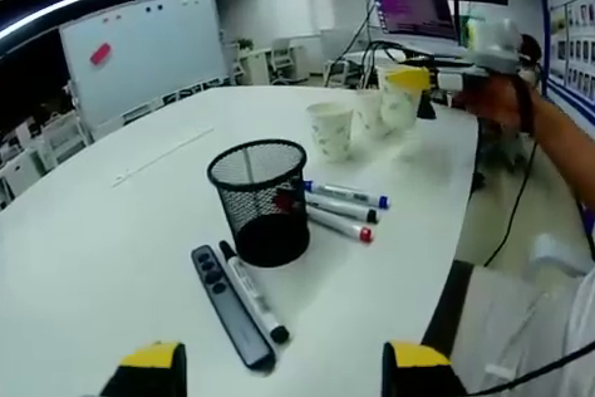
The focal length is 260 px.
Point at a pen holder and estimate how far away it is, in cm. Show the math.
Location: (250, 175)
Opposite edges: (255, 141), (261, 265)
Size in the image = √((261 - 255)² + (265 - 141)²) = 124 px
Physical size ≈ 12.6 cm
Depth = focal length · physical size / size in the image = 260 · 12.6 / 124 = 26.4 cm
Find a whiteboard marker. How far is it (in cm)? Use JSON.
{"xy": [252, 298], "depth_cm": 21.6}
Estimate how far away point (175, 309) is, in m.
0.23
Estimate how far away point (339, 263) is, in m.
0.25
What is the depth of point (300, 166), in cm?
21.3
